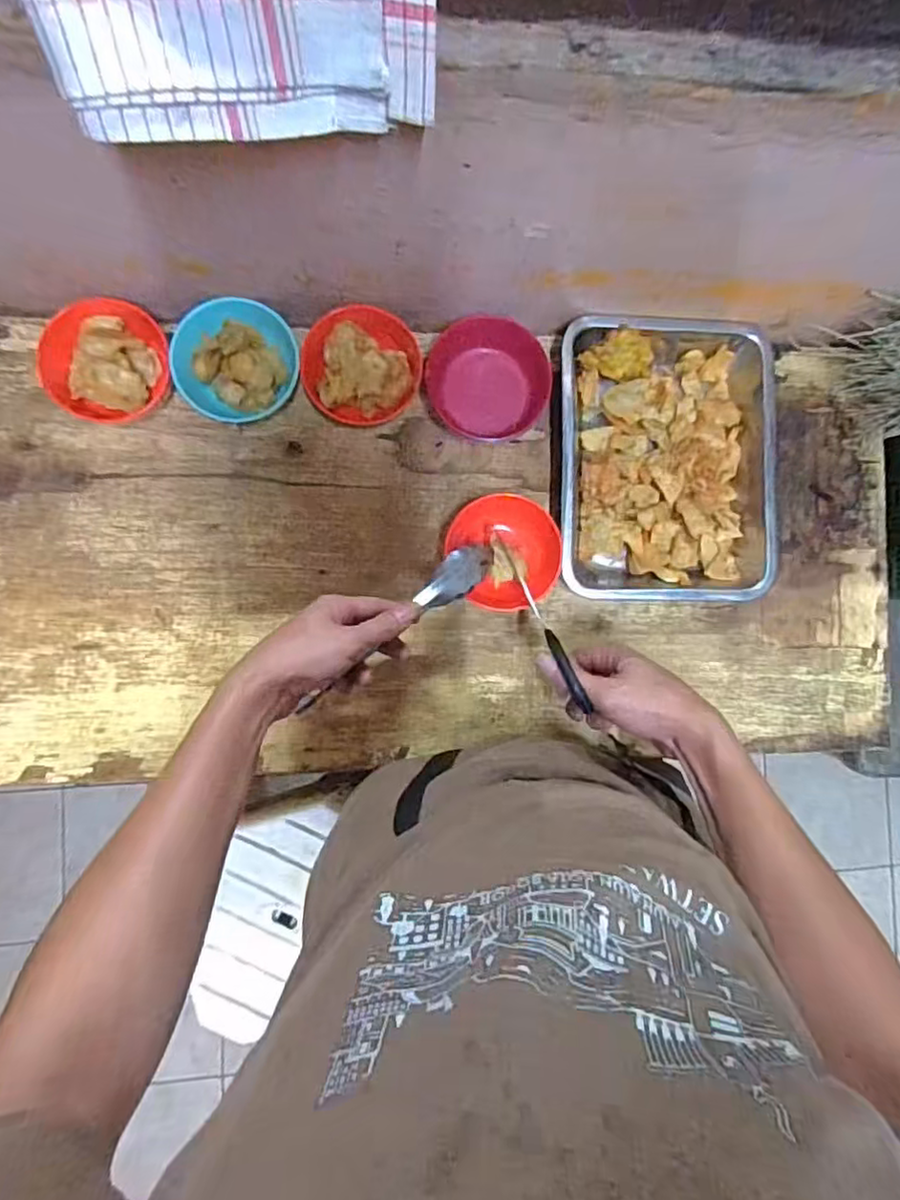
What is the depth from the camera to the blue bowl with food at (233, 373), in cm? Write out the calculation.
Edge pixels: (169, 360), (300, 360)
True size parallel to the image plane ~ 12.4 cm
Size in pixels = 300 - 169 = 131 px
Focal length ~ 640 px
Depth = focal length * true size / size in pixels = 640 * 12.4 / 131 = 60.6 cm
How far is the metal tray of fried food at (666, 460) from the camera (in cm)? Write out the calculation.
Edge pixels: (662, 320), (662, 602)
True size parallel to the image plane ~ 28.7 cm
Size in pixels = 602 - 320 = 282 px
Depth = focal length * true size / size in pixels = 640 * 28.7 / 282 = 65.1 cm
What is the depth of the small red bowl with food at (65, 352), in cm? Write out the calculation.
Edge pixels: (35, 360), (169, 360)
True size parallel to the image plane ~ 12.3 cm
Size in pixels = 169 - 35 = 134 px
Depth = focal length * true size / size in pixels = 640 * 12.3 / 134 = 58.7 cm
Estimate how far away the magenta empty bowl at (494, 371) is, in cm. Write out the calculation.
Edge pixels: (423, 379), (550, 379)
True size parallel to the image plane ~ 12.8 cm
Size in pixels = 550 - 423 = 127 px
Depth = focal length * true size / size in pixels = 640 * 12.8 / 127 = 64.5 cm
